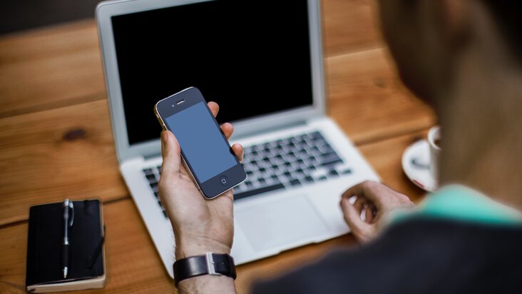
**Question:** Sanity check: how long is the laptop keyboard near (279,165) really in cm? A rough figure will do. Tell me briefly.
**Answer:** 24 centimetres.

**Question:** Tell me the actual length of the smartphone. (in cm) A rough figure will do. Answer in a sentence.
**Answer:** That's around 13 centimetres.

**Question:** How wide is the wristwatch, for grasping purposes in cm? A rough figure will do. Tell me briefly.
**Answer:** Somewhere near 2 centimetres.

**Question:** What's the distance from my viewpoint to the smartphone in cm? A rough figure will do. Tell me briefly.
**Answer:** About 125 centimetres.

